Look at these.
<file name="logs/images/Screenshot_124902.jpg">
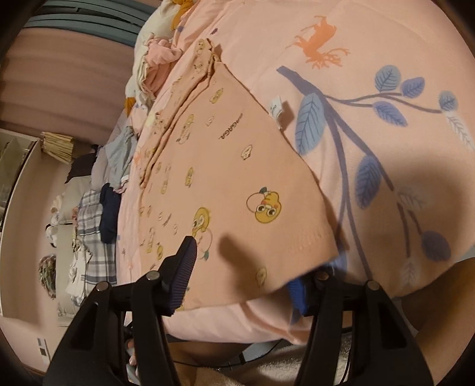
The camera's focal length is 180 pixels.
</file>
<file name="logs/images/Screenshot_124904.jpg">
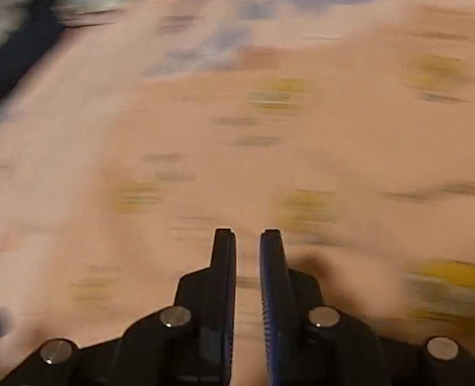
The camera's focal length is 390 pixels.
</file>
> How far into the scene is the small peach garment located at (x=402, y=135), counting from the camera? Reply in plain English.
The small peach garment located at (x=402, y=135) has a depth from the camera of 149 millimeters.
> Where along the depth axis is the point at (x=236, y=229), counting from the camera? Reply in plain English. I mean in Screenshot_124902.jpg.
The point at (x=236, y=229) appears at a camera distance of 129 millimeters.
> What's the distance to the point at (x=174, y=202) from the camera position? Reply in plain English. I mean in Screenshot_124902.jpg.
The range from the camera to the point at (x=174, y=202) is 222 millimeters.
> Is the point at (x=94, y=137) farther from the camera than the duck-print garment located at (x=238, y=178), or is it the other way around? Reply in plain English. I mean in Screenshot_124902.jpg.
When the point at (x=94, y=137) and the duck-print garment located at (x=238, y=178) are compared by camera distance, the farther is the point at (x=94, y=137).
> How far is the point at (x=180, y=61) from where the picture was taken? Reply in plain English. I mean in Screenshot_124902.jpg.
From the lens, the point at (x=180, y=61) is about 418 millimeters away.
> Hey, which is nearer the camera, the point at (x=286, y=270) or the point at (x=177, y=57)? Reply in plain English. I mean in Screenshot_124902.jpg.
Comparing how far the point at (x=286, y=270) and the point at (x=177, y=57) are from the camera, the nearer is the point at (x=286, y=270).
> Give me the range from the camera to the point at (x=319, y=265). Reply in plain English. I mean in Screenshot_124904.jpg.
The point at (x=319, y=265) sits 141 millimeters from the camera.
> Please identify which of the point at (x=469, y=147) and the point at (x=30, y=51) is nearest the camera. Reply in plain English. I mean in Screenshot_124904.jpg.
In the depth comparison of the point at (x=469, y=147) and the point at (x=30, y=51), the closer one is the point at (x=469, y=147).
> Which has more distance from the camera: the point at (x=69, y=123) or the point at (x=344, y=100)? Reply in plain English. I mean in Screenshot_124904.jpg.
Ranking the point at (x=344, y=100) and the point at (x=69, y=123) by depth, the farther comes out as the point at (x=69, y=123).
